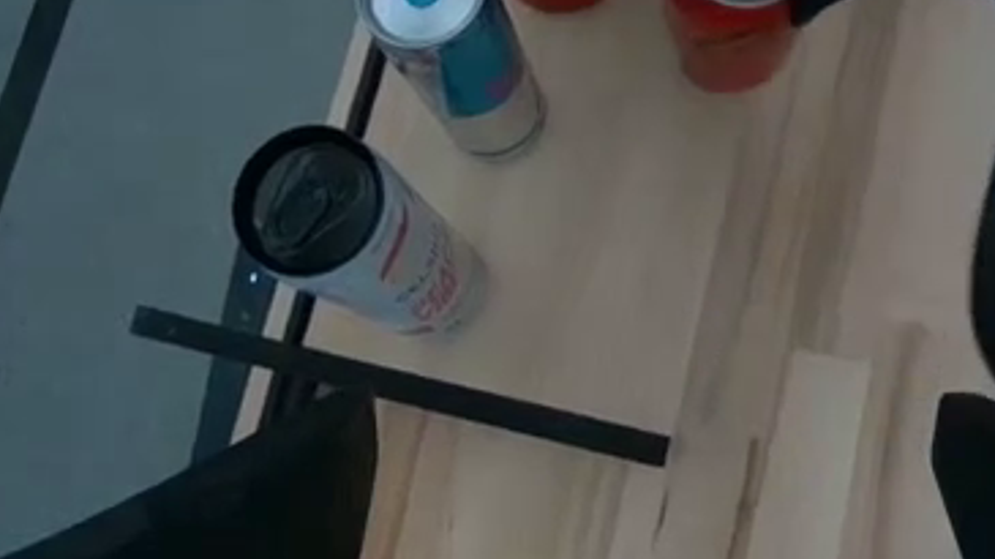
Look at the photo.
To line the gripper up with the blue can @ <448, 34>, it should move 6.9 cm to the left and 3.1 cm up.
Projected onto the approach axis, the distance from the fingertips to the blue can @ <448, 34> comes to 25.0 cm.
